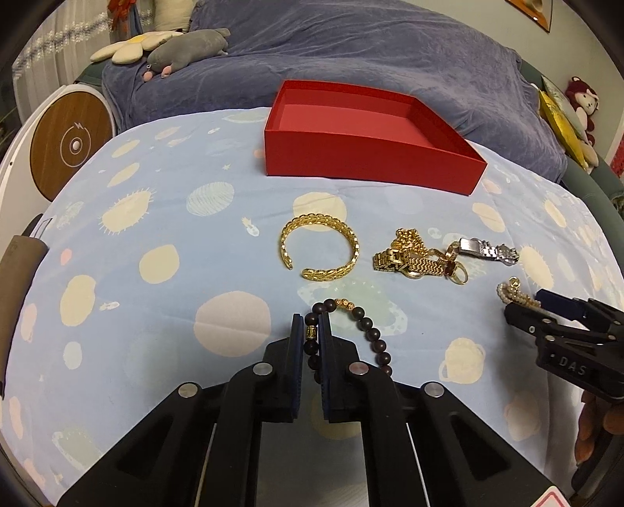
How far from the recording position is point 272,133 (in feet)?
0.628

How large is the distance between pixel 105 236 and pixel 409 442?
26.7cm

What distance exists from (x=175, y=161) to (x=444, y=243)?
30.5cm

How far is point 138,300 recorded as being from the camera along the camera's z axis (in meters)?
0.139

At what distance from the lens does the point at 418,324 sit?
0.145 meters

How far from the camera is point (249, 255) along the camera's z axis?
0.170 m

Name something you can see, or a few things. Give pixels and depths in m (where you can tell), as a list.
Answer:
- red box (362, 159): 0.215 m
- bead bracelet (364, 326)
- gold cuff (319, 251): 0.177 m
- cloth (155, 234): 0.176 m

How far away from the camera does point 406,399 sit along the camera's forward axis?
6.1 centimetres

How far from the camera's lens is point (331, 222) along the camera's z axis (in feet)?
0.631

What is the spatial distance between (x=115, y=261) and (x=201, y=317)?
0.105m

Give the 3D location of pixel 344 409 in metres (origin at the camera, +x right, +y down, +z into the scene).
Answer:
(0.009, 0.044, 0.058)

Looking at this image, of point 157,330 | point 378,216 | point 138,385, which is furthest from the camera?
point 378,216

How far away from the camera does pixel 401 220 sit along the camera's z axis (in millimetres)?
204

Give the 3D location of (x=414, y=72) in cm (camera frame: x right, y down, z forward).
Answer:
(44.9, -81.0, 78.5)

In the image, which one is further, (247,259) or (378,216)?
(378,216)

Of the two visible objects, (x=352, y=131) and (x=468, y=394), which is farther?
(x=352, y=131)

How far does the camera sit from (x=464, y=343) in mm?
136

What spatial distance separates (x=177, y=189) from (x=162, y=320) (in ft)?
0.461
